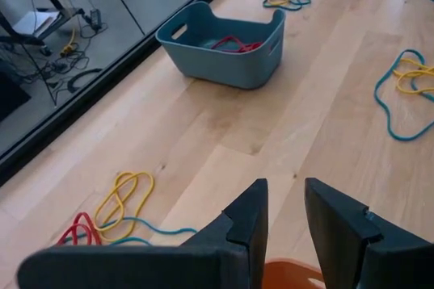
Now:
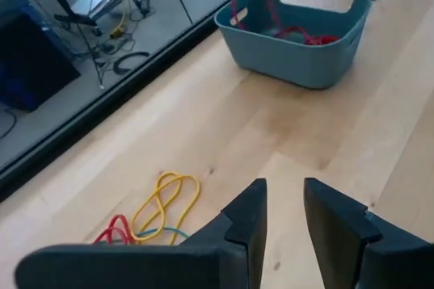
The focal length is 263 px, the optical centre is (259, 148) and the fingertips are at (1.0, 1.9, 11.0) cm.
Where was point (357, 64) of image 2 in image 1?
[283, 65]
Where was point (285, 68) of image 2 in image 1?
[221, 73]
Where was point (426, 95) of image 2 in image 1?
[337, 86]
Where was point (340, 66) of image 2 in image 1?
[267, 68]
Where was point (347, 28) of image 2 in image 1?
[267, 37]
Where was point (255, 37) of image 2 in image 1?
[193, 49]
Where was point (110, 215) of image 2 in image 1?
[74, 214]
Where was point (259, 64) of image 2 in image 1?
[201, 72]
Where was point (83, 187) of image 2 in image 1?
[45, 195]
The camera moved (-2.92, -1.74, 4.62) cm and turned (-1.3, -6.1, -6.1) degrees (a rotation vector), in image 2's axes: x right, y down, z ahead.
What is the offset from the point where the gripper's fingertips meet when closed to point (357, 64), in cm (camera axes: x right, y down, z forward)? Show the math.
In image 1: (283, 65)
Lens distortion: small
Corrected for the turn = (283, 65) rotated by (1.3, 6.1, 6.1) degrees = (321, 61)
Shift in x = 321 - 357 = -36 px
Pixels from centre = 321 - 259 = 62 px
Depth = (focal length * move right - pixels from centre * move ahead) / shift = (263 * (-2.92) - 62 * 4.62) / (-36) = (-767.96 - 286.44) / (-36) = -1054.4 / (-36) = 29.3 cm
Right of the camera = (x - centre x) * depth / focal length = (357 - 259) * 29.3 / 263 = 10.9 cm
Down from the camera = (y - centre y) * depth / focal length = (64 - 148) * 29.3 / 263 = -9.4 cm
From the fingertips = (right, down, depth) - fingertips = (10.9, -9.4, 29.3) - (1.0, 1.9, 11.0) = (9.9, -11.3, 18.3) cm
Between the fingers? no
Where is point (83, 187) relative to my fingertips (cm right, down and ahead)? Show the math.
In image 1: (45, 195)
Lens distortion: small
Corrected for the turn = (45, 195) rotated by (1.3, 6.1, 6.1) degrees = (85, 166)
Shift in y = 166 - 187 = -21 px
Pixels from centre = 166 - 148 = 18 px
Depth = (focal length * move down - pixels from centre * move ahead) / shift = (263 * (-1.74) - 18 * 4.62) / (-21) = (-457.62 - 83.16) / (-21) = -540.78 / (-21) = 25.8 cm
Right of the camera ~ -17.5 cm
Down from the camera ~ 3.9 cm
From the fingertips = (right, down, depth) - fingertips = (-17.5, 3.9, 25.8) - (1.0, 1.9, 11.0) = (-18.5, 2.0, 14.8) cm
Between the fingers? no
